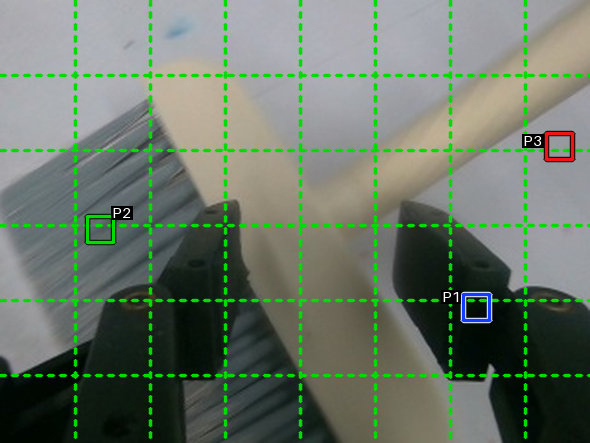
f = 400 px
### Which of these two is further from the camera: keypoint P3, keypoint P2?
Keypoint P3.

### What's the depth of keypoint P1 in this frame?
About 7.3 centimetres.

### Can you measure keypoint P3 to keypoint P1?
About 18.8 centimetres.

